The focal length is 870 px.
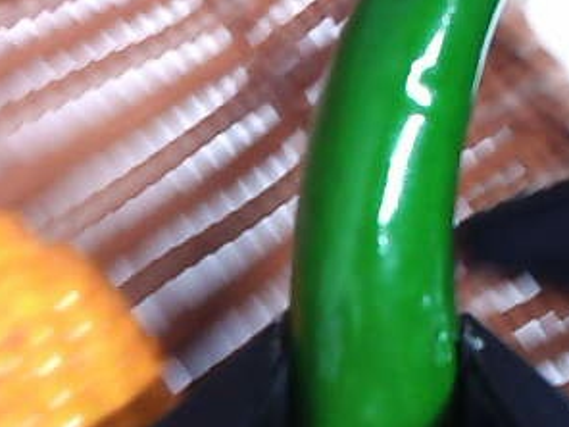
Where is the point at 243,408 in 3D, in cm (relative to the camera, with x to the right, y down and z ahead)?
(-0.4, 2.1, 9.7)

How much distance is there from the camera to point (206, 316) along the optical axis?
221 millimetres

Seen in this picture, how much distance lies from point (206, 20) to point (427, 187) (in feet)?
0.548

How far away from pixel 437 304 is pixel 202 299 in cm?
12.3

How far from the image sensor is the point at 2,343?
16.7cm

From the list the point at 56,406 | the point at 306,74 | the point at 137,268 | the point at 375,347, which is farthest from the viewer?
the point at 306,74

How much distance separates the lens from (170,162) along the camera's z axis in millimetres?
234

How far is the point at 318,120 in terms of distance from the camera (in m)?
0.115

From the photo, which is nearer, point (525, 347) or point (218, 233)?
point (218, 233)

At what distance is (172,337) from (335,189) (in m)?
0.117

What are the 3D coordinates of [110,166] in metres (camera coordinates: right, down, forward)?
(-0.044, -0.012, 0.227)

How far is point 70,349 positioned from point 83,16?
10.9 cm

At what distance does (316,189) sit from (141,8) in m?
0.159

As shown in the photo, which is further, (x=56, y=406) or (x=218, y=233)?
(x=218, y=233)

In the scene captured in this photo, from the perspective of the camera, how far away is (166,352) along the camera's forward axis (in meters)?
0.214

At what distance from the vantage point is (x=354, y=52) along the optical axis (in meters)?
0.114

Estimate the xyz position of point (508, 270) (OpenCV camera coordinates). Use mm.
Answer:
(48, 12, 184)

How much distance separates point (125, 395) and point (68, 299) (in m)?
0.023

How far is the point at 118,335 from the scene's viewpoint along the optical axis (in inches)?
6.98

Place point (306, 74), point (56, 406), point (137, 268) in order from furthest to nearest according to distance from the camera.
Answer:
1. point (306, 74)
2. point (137, 268)
3. point (56, 406)

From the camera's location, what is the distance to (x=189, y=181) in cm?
23.4

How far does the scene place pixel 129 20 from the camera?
0.819ft

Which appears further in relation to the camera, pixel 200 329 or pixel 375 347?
pixel 200 329
